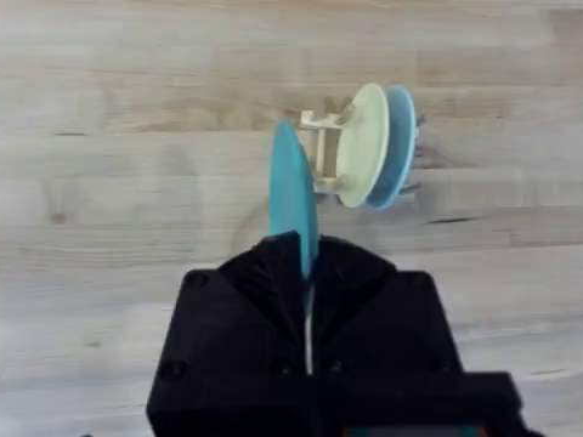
Operator: Taking depth into account, what's the distance between point (391, 111) and point (209, 217)?
Robot: Approximately 0.209 m.
Operator: Which one's further back, point (391, 111) or point (209, 217)?
Robot: Point (209, 217).
Operator: How far off is point (256, 52) from whoever took this picture?
Robot: Approximately 0.472 m.
Operator: Tell me the distance from the camera to point (98, 239).
Robot: Approximately 0.450 m.
Operator: Give the depth of point (425, 39) relative to the camera.
Robot: Approximately 0.488 m.
Operator: Quick sanity check: point (181, 237) more than 0.8 m out from the camera?
Robot: No.
